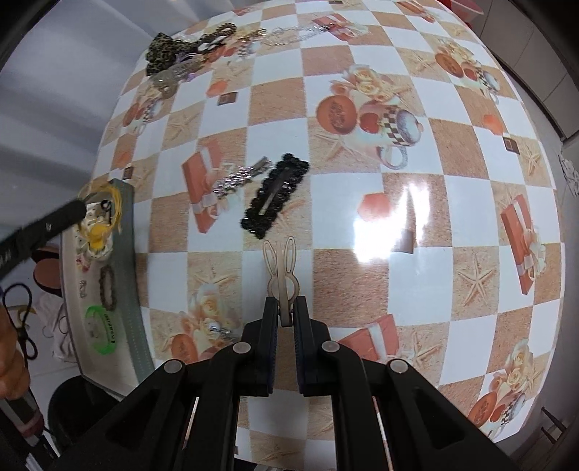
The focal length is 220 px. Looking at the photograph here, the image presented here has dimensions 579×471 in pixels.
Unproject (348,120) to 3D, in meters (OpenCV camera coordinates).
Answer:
(0.058, -0.114, 0.196)

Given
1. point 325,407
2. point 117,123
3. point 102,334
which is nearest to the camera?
point 325,407

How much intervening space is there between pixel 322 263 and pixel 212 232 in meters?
0.109

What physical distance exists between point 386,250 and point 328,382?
0.137 metres

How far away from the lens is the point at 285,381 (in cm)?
17.6

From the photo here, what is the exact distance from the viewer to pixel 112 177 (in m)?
0.265

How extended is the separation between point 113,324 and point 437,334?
1.288 feet

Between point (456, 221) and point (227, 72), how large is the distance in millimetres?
328

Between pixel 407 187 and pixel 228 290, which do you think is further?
pixel 228 290

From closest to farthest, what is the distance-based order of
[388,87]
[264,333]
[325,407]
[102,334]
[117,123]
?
[264,333] → [325,407] → [388,87] → [102,334] → [117,123]

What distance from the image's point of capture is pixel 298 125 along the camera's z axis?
0.206 meters

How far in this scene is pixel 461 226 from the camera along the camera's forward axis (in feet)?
0.524

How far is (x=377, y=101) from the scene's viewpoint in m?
0.192

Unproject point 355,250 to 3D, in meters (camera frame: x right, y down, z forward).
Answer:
(0.055, 0.012, 0.180)

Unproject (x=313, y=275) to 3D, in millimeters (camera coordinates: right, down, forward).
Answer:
(20, 34, 185)

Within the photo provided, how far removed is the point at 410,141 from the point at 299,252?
5.96 inches

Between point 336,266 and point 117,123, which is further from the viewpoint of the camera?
point 117,123

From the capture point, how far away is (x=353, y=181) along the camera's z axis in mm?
187

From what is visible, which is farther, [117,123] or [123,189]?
[117,123]

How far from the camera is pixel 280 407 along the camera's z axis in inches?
6.81

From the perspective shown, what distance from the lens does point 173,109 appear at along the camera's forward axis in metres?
0.255

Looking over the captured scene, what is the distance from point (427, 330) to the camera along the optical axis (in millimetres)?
156

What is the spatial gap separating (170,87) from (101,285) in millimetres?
318
